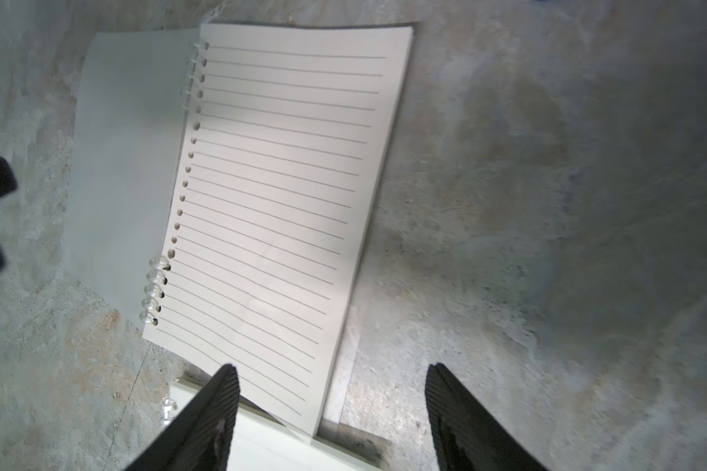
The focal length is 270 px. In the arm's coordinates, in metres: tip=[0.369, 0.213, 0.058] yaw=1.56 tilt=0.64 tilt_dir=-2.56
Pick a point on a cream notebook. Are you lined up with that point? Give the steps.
Cream notebook: at (294, 94)
Going straight down, the gripper lands at: (368, 331)
Error right in the image ≈ -0.043 m
Error up in the image ≈ 0.129 m
Image right, in the arm's axes = (cos(yaw), sin(yaw)) = (cos(1.56), sin(1.56)) = (0.011, 1.000)
Image up, in the arm's axes = (-sin(yaw), cos(yaw)) = (-1.000, 0.011)
Move = error right × image right + error up × image up = -0.043 × (0.011, 1.000) + 0.129 × (-1.000, 0.011) = (-0.129, -0.042) m
Target = tip + move = (0.369, 0.213) + (-0.129, -0.042) = (0.240, 0.171) m
Distance to move = √((-0.129)² + (-0.042)²) = 0.136 m
Lined up (within 0.02 m)? 0.136 ≥ 0.02, so no
